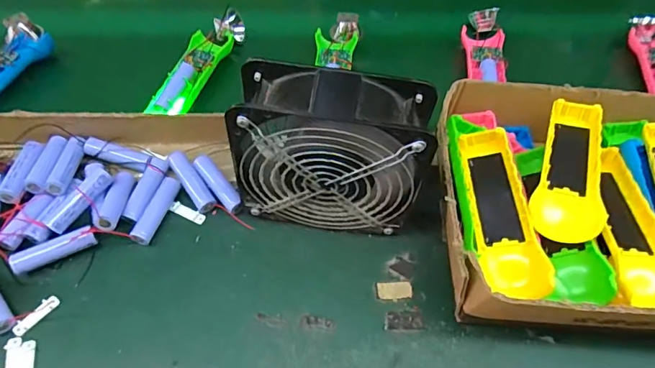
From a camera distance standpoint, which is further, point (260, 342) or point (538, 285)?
point (260, 342)

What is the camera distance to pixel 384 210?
375 mm

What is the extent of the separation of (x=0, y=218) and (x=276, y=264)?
0.24 meters

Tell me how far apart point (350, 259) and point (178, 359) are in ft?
0.54

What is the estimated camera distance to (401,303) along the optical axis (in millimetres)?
385

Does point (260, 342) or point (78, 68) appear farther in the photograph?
point (78, 68)

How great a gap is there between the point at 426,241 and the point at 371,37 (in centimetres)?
62.9

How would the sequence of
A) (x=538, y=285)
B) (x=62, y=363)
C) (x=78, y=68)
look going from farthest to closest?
(x=78, y=68)
(x=62, y=363)
(x=538, y=285)

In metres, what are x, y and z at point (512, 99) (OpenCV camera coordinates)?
(0.179, -0.082, 0.437)

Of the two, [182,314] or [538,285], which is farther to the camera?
[182,314]

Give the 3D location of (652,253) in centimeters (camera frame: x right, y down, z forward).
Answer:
(24.9, 5.3, 34.5)

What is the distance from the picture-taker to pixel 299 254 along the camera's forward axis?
41.0cm

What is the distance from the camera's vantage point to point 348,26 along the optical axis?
0.57 metres

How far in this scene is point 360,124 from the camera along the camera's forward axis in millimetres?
306

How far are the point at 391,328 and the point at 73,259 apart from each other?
283mm

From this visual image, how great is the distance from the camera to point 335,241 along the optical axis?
417mm

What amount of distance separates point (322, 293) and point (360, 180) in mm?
112

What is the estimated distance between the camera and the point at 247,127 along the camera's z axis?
31.3cm

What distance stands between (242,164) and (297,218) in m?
0.09

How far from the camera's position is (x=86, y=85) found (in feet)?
1.95

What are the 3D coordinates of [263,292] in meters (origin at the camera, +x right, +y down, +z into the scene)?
(-0.056, 0.095, 0.390)

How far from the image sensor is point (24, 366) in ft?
1.14

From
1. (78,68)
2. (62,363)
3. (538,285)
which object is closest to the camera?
(538,285)
